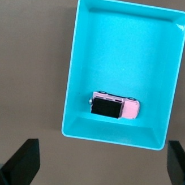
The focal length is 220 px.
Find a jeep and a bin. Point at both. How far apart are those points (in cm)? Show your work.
Jeep: pixel (115, 107), depth ~ 54.5 cm
Bin: pixel (73, 70), depth ~ 52.0 cm
Difference across the image ~ 13.4 cm
Depth difference = 54.5 - 52.0 = 2.5 cm
Distance = sqrt(difference across the image**2 + depth difference**2) = sqrt(13.4**2 + 2.5**2) = 13.6 cm
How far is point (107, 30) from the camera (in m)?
0.574
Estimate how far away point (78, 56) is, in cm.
54.5
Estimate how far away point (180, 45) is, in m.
0.469
